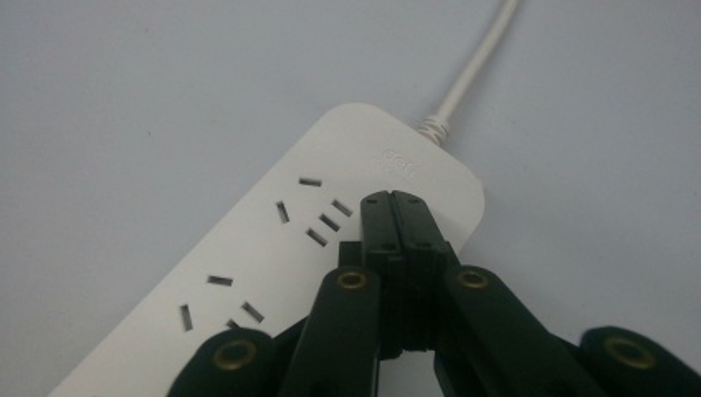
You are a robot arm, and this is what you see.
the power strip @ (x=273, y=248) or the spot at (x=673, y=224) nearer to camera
power strip @ (x=273, y=248)
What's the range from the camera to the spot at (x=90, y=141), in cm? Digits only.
16.3
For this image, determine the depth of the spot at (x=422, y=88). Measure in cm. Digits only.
18.0
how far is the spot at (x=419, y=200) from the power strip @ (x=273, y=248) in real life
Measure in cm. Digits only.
5.2
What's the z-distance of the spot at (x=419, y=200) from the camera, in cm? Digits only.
9.7
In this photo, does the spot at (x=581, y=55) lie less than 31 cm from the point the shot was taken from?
yep
